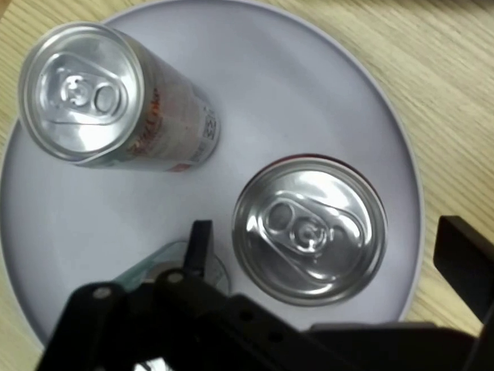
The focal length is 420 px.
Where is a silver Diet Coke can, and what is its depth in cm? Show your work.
Location: (115, 113)
Edge pixels: (95, 167), (142, 45)
Apparent size = sqrt((142 - 95)**2 + (167 - 45)**2) = 131 px
True size ~ 4.9 cm
Depth = focal length * true size / apparent size = 420 * 4.9 / 131 = 15.7 cm
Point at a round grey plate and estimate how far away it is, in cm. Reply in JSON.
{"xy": [88, 219], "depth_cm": 27.5}
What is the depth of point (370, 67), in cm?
24.0
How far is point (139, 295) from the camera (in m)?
0.116
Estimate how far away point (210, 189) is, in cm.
25.9
